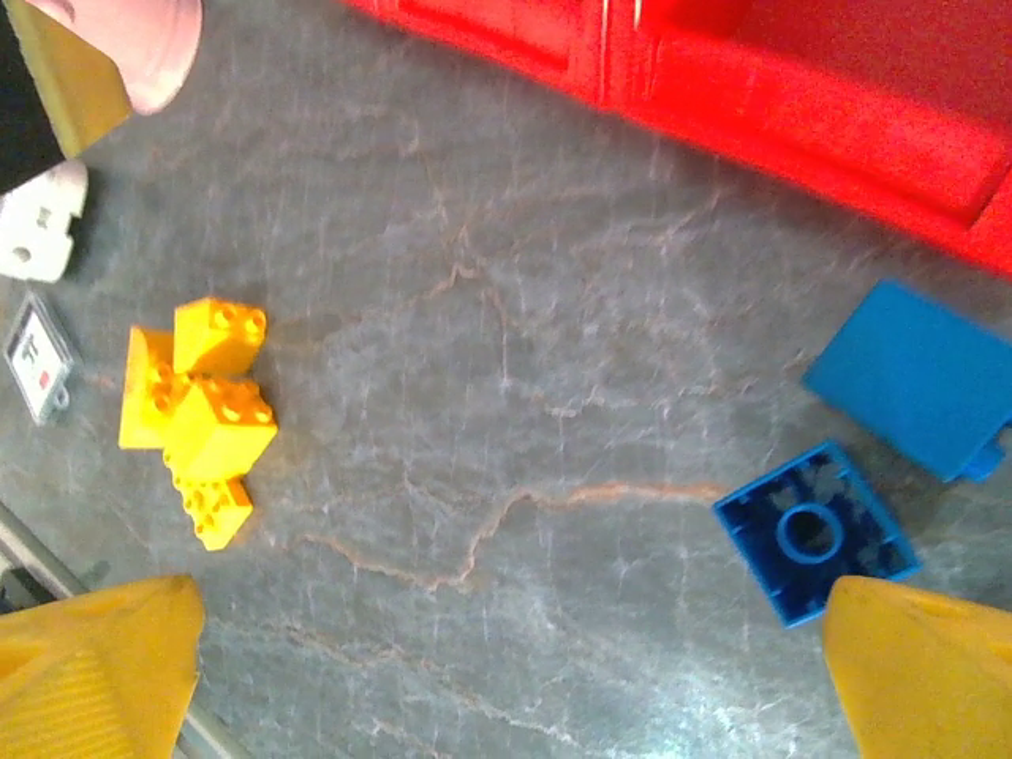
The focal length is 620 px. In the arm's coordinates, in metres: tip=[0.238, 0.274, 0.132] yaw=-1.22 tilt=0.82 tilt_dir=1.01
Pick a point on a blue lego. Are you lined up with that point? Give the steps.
Blue lego: at (815, 546)
Going straight down, the gripper lands at: (719, 539)
Gap right in the image ≈ 0.032 m
Gap up in the image ≈ 0.002 m
Image right, in the arm's axes = (cos(yaw), sin(yaw)) = (cos(-1.22), sin(-1.22)) = (0.344, -0.939)
Image up, in the arm's axes = (-sin(yaw), cos(yaw)) = (0.939, 0.344)
Move = gap right × image right + gap up × image up = 0.032 × (0.344, -0.939) + 0.002 × (0.939, 0.344) = (0.013, -0.029) m
New position = tip + move = (0.238, 0.274) + (0.013, -0.029) = (0.251, 0.245) m
Length of the move = √(0.013² + (-0.029)²) = 0.032 m
Lined up (within 0.02 m)? 0.032 ≥ 0.02, so no
